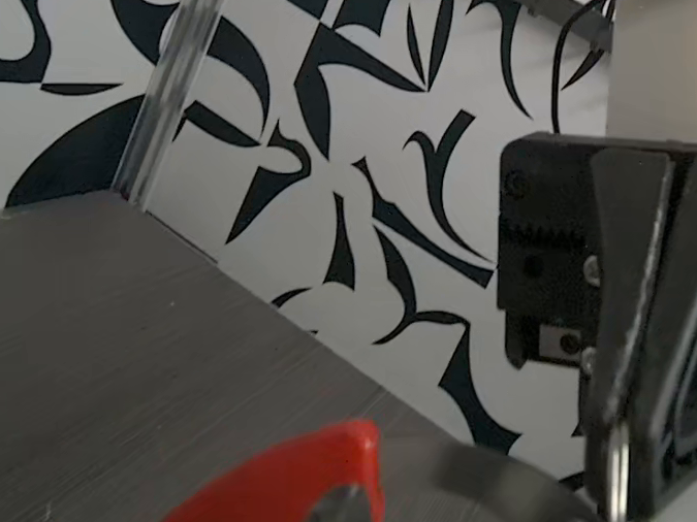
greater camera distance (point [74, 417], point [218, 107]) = point [218, 107]
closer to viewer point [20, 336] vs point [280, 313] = point [20, 336]
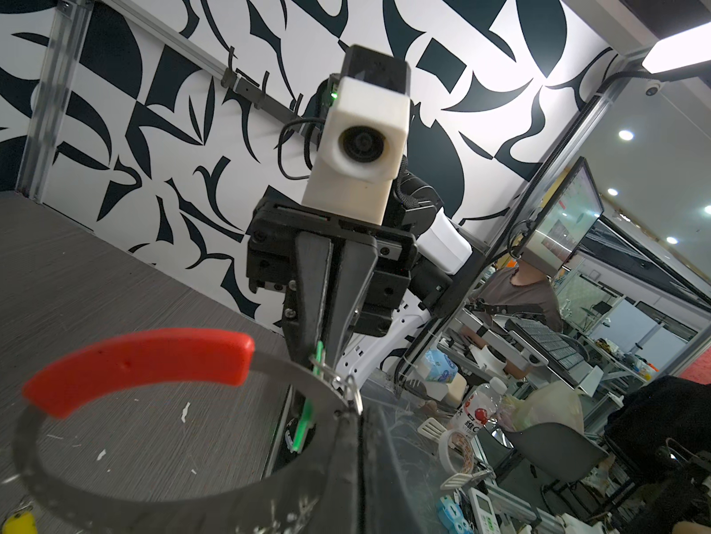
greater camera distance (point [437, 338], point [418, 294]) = point [437, 338]
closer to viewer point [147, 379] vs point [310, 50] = point [147, 379]
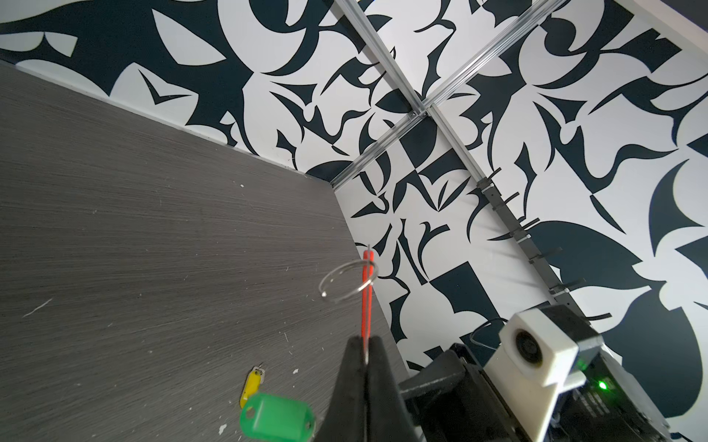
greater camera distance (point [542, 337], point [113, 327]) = point [113, 327]
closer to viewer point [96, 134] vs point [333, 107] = point [96, 134]
